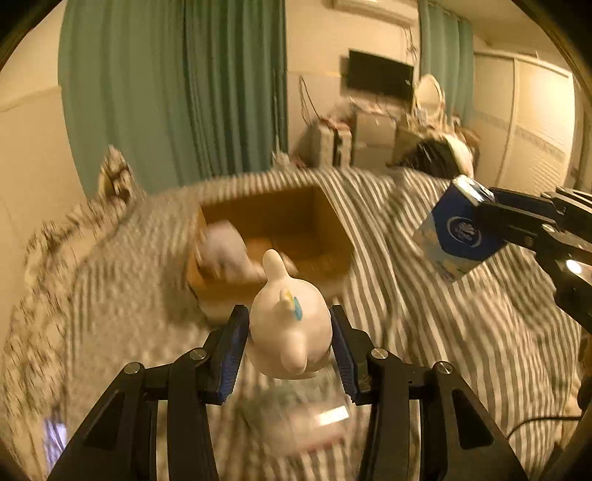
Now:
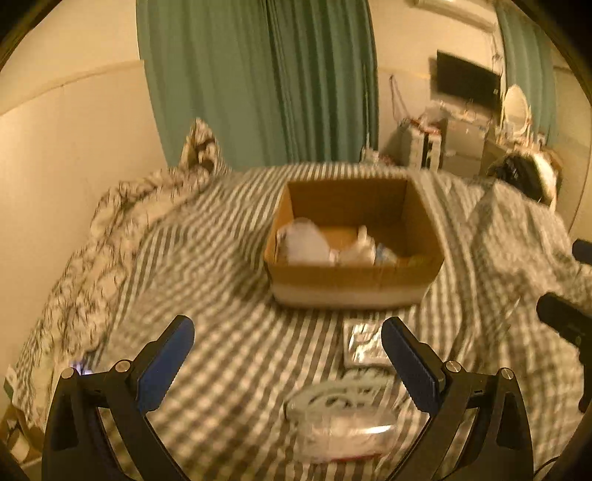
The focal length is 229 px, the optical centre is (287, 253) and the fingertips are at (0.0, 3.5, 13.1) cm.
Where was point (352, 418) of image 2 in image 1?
[308, 413]
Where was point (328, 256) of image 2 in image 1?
[249, 269]
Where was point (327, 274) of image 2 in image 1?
[249, 286]
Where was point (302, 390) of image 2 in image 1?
[255, 399]
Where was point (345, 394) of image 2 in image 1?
[294, 394]
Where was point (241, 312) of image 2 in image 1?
[179, 337]
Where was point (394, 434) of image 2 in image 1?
[350, 417]
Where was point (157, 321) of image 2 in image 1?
[106, 362]
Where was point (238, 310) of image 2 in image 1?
[175, 336]
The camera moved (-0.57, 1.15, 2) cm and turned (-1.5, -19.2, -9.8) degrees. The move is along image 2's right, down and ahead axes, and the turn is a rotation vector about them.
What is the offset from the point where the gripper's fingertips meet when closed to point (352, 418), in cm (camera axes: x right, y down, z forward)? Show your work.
Same point in image 1: (308, 413)
Lens distortion: too large to triangulate
Depth: about 17.4 cm
Right of the camera: about 6.4 cm
Down from the camera: about 16.3 cm
Offset = (right, down, depth) - fingertips = (6.4, 16.3, 17.4) - (0.0, 3.5, 13.1) = (6.4, 12.8, 4.3) cm
If I closed now, would that point be between the fingertips? no
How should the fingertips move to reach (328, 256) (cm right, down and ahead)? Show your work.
Same point in image 1: (249, 269)
Lens distortion: small
Without the rotation = (249, 269) rotated by (1.5, 19.2, 9.8) degrees = (324, 263)
Parallax in y = 263 - 256 = 7 px, too small to triangulate
Depth: about 31.0 cm
Right of the camera = (x - centre x) * depth / focal length = (328 - 287) * 31.0 / 229 = 5.6 cm
Down from the camera = (y - centre y) * depth / focal length = (256 - 253) * 31.0 / 229 = 0.4 cm
Offset = (right, down, depth) - fingertips = (5.6, 0.4, 31.0) - (0.0, 3.5, 13.1) = (5.6, -3.1, 17.9) cm
If I closed now, would that point be between the fingertips? no
